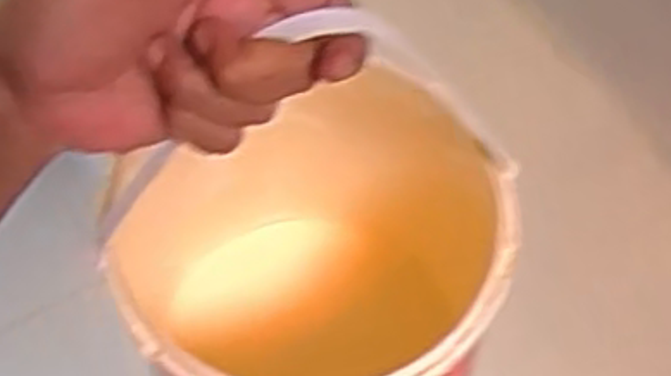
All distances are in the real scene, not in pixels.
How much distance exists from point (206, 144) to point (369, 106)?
18.6 centimetres

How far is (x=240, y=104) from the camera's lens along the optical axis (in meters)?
0.384

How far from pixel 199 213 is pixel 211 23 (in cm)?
25.3

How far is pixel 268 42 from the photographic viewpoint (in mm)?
376

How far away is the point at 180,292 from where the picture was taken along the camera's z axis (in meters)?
0.629

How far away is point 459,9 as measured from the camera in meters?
0.828

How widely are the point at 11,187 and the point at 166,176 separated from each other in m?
0.202

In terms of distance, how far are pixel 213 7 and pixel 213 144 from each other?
0.049 meters

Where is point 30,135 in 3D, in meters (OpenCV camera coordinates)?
(-0.106, -0.018, 0.378)

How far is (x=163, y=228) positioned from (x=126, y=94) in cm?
24.2

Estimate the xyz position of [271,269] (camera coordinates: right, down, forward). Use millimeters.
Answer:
(-38, 48, 640)

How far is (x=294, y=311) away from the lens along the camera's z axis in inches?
25.59

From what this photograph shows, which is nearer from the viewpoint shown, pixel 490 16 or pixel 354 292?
pixel 354 292

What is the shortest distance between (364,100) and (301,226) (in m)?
0.102

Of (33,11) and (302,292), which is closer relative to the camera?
(33,11)

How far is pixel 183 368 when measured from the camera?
441 millimetres

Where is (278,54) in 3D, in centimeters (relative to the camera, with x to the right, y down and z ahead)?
(-1.9, -4.6, 37.3)

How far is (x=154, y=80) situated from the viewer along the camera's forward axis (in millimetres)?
382

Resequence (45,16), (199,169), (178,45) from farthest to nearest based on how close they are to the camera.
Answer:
1. (199,169)
2. (178,45)
3. (45,16)

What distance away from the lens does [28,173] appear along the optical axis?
39.3 centimetres

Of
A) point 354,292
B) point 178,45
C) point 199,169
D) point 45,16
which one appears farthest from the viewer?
point 354,292

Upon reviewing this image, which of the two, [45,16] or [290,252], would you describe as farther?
[290,252]

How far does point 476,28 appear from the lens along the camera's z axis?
821mm
